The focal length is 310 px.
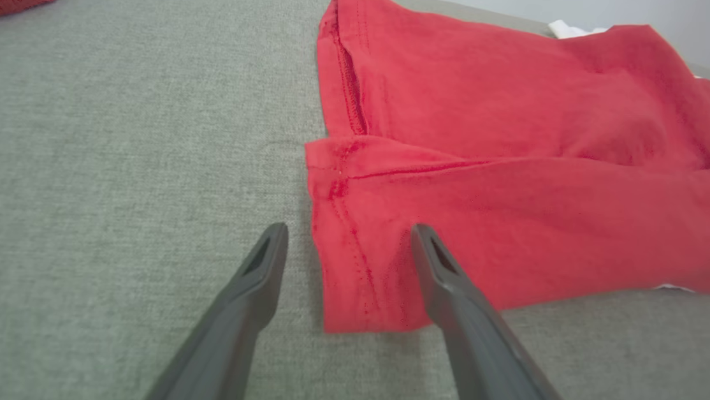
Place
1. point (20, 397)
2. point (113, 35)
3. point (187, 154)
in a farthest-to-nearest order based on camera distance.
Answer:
1. point (113, 35)
2. point (187, 154)
3. point (20, 397)

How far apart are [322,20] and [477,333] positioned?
0.199 metres

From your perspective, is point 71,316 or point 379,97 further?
point 379,97

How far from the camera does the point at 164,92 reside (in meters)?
0.139

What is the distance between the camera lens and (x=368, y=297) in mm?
102

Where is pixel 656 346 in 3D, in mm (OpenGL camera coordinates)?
(126, -61, -122)

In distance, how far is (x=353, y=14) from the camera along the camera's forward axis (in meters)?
0.197

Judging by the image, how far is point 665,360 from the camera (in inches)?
4.73

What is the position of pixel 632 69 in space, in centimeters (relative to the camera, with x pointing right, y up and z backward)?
(19.5, 9.1, -22.2)

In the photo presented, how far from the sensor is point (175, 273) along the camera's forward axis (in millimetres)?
97

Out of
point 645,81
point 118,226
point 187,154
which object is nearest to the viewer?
point 118,226

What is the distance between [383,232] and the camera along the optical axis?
0.115 metres

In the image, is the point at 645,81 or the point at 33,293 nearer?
the point at 33,293

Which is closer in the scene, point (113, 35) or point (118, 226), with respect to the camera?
point (118, 226)

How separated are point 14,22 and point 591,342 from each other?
0.321m

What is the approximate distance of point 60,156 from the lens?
0.362ft

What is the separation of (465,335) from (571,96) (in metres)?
0.198

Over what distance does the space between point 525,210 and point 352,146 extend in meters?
0.074

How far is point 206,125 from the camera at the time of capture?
132 millimetres

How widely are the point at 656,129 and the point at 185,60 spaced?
10.16 inches

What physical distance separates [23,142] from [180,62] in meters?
0.076

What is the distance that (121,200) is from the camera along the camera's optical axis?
0.347 feet

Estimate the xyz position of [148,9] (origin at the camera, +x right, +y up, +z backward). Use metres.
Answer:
(-0.124, 0.115, -0.182)
